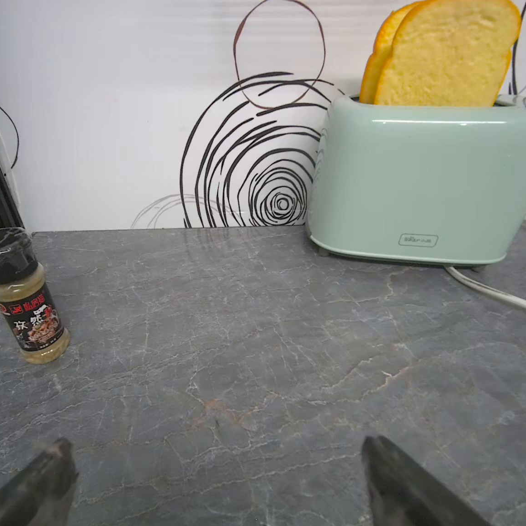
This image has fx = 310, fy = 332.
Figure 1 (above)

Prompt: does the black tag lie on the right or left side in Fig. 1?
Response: left

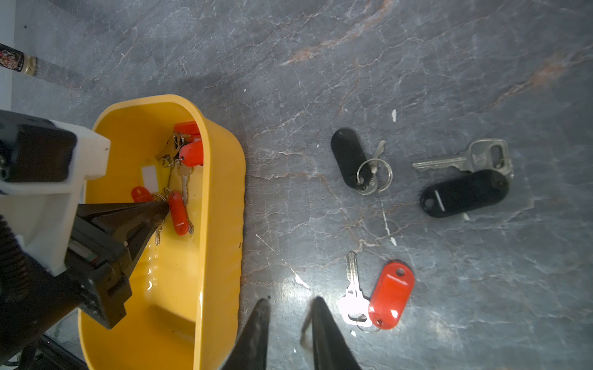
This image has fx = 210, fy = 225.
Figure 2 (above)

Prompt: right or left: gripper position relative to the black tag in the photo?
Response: left

